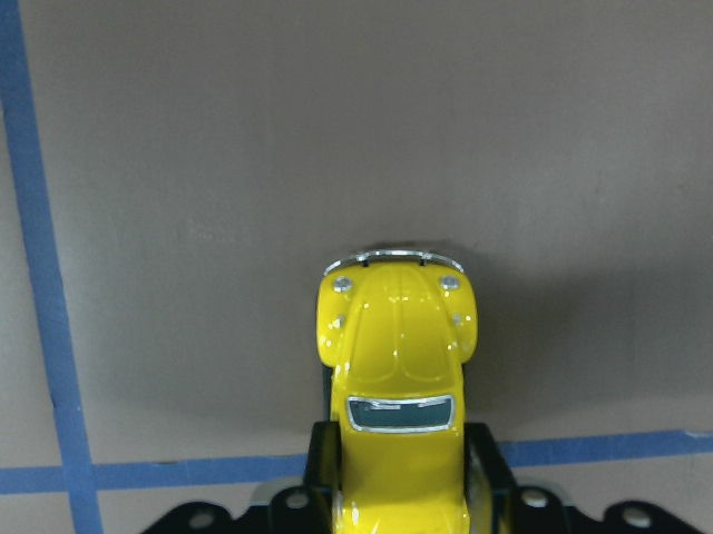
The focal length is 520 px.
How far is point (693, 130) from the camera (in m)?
0.16
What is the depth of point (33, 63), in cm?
15.1
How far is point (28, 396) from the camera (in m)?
0.17
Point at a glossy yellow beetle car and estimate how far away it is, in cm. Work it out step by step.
Position in the image: (397, 319)
Edge pixels: (331, 392), (462, 392)
Size in the image = 462 - 331 = 131 px
Real size: about 3.6 cm
Distance from the camera = focal length * real size / size in the image = 520 * 3.6 / 131 = 14.3 cm
